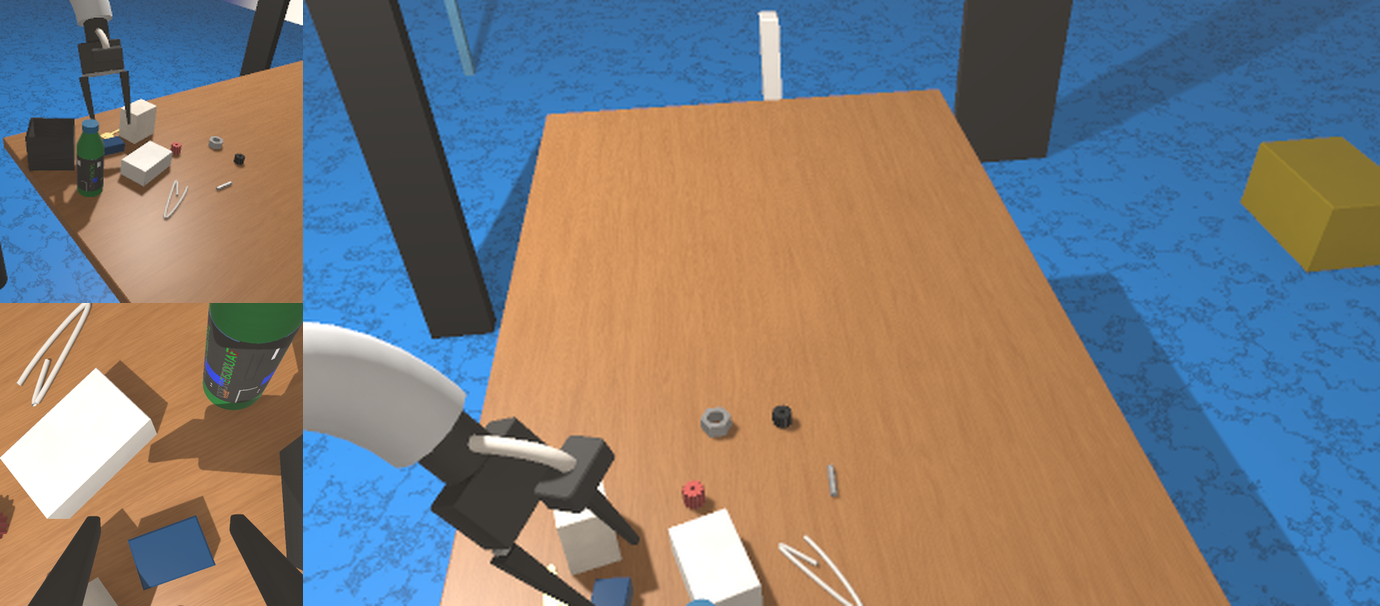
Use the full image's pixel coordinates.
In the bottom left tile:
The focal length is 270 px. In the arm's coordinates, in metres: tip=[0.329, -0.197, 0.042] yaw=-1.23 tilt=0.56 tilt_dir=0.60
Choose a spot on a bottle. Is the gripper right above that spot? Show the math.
Bottle: pixel (247, 348)
Going straight down, the gripper lands at: (173, 522)
Offset right in the image ≈ 0.047 m
Offset up in the image ≈ 0.091 m
Image right, in the arm's axes = (cos(yaw), sin(yaw)) = (cos(-1.23), sin(-1.23)) = (0.334, -0.942)
Image up, in the arm's axes = (-sin(yaw), cos(yaw)) = (0.942, 0.334)
Move = offset right × image right + offset up × image up = 0.047 × (0.334, -0.942) + 0.091 × (0.942, 0.334) = (0.101, -0.014) m
Target = tip + move = (0.329, -0.197) + (0.101, -0.014) = (0.430, -0.211) m
Length of the move = √(0.101² + (-0.014)²) = 0.102 m
Lined up (within 0.02 m)? 0.102 ≥ 0.02, so no
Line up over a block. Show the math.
Block: pixel (170, 552)
Going straight down, the gripper lands at: (173, 522)
Offset right in the image ≈ -0.002 m
Offset up in the image ≈ -0.020 m
Image right, in the arm's axes = (cos(yaw), sin(yaw)) = (cos(-1.23), sin(-1.23)) = (0.334, -0.942)
Image up, in the arm's axes = (-sin(yaw), cos(yaw)) = (0.942, 0.334)
Move = offset right × image right + offset up × image up = -0.002 × (0.334, -0.942) + (-0.020) × (0.942, 0.334) = (-0.020, -0.005) m
Target = tip + move = (0.329, -0.197) + (-0.020, -0.005) = (0.309, -0.202) m
Length of the move = √((-0.020)² + (-0.005)²) = 0.021 m
Lined up already (within 0.02 m)? 0.021 ≥ 0.02, so no
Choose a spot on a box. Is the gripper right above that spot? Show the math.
Box: pixel (78, 446)
Going straight down, the gripper lands at: (173, 522)
Offset right in the image ≈ -0.065 m
Offset up in the image ≈ 0.055 m
Image right, in the arm's axes = (cos(yaw), sin(yaw)) = (cos(-1.23), sin(-1.23)) = (0.334, -0.942)
Image up, in the arm's axes = (-sin(yaw), cos(yaw)) = (0.942, 0.334)
Move = offset right × image right + offset up × image up = -0.065 × (0.334, -0.942) + 0.055 × (0.942, 0.334) = (0.030, 0.080) m
Target = tip + move = (0.329, -0.197) + (0.030, 0.080) = (0.359, -0.117) m
Length of the move = √(0.030² + 0.080²) = 0.085 m
Lined up (within 0.02 m)? 0.085 ≥ 0.02, so no
